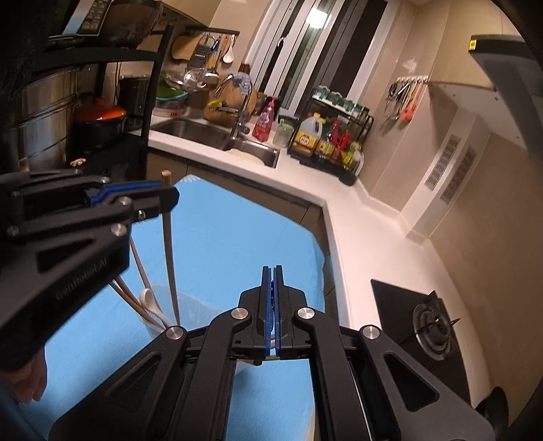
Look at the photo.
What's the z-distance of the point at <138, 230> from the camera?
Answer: 0.442 m
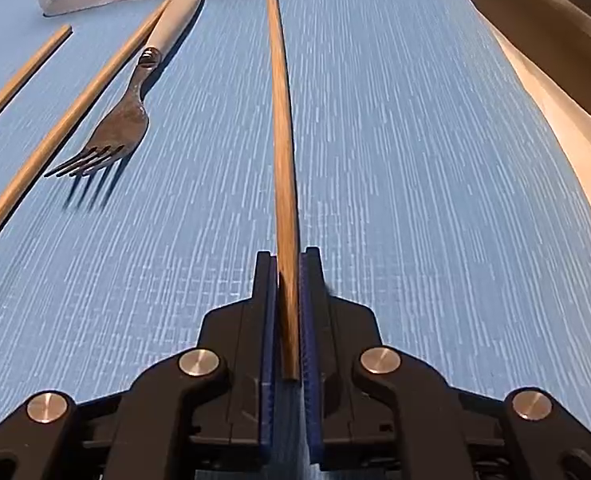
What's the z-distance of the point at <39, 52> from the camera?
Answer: 0.255 m
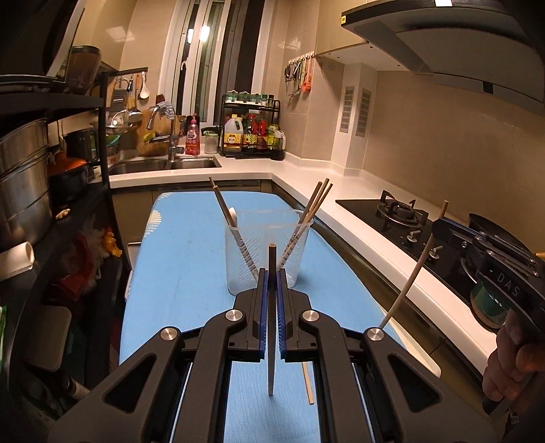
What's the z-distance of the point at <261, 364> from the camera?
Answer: 0.263 m
